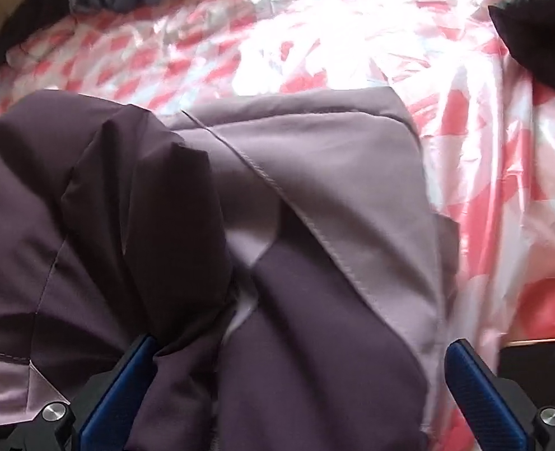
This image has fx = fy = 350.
In camera coordinates, the point at (499, 65) has a depth of 24 centimetres.
In camera coordinates, the point at (165, 305) has a depth of 12 centimetres.
In camera coordinates, the point at (217, 11) has a depth of 61 centimetres.
In camera coordinates, the point at (390, 27) has a depth of 38 centimetres.
In camera coordinates, the point at (453, 84) has a depth of 24 centimetres.
